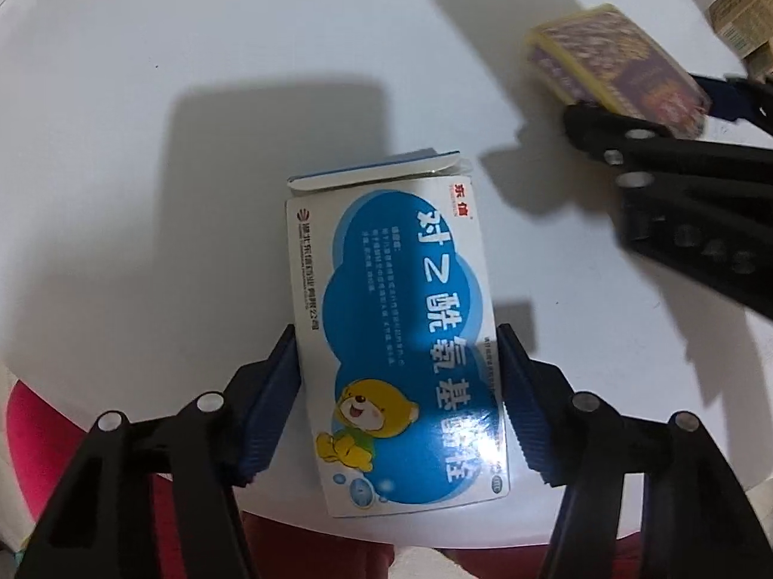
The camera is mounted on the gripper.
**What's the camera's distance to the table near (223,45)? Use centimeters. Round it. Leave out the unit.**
14

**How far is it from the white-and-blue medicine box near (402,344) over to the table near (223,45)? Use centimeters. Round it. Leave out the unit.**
16

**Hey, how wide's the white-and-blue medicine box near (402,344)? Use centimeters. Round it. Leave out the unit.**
6

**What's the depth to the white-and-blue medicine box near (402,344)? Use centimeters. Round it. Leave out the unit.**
10

